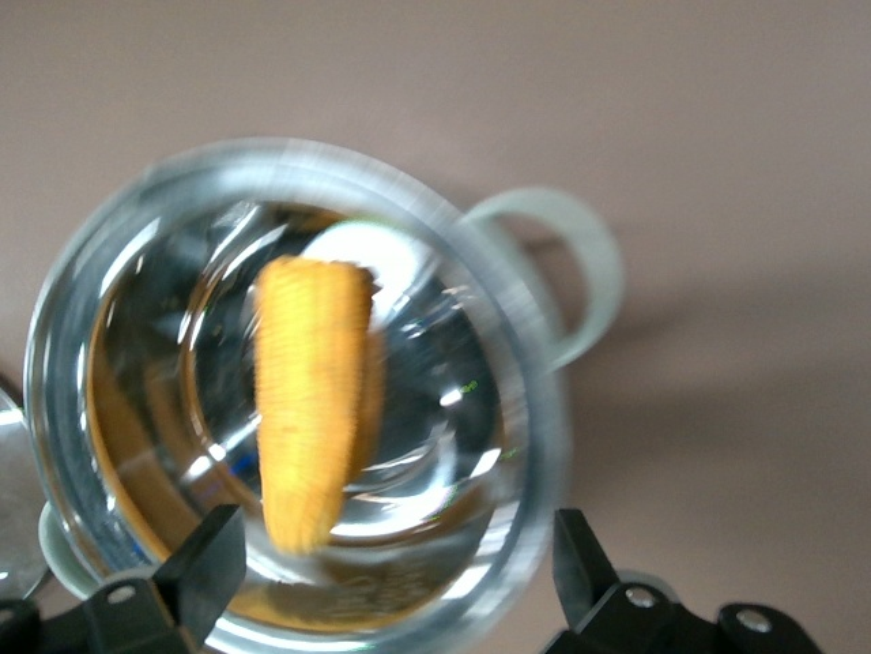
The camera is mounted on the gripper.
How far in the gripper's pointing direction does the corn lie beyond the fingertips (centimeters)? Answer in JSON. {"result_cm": 7.7}
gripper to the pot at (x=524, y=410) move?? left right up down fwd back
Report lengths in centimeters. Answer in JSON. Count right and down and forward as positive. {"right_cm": 4.6, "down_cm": -2.1, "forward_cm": 5.2}
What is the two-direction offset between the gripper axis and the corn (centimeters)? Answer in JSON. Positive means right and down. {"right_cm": -4.5, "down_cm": -2.0}
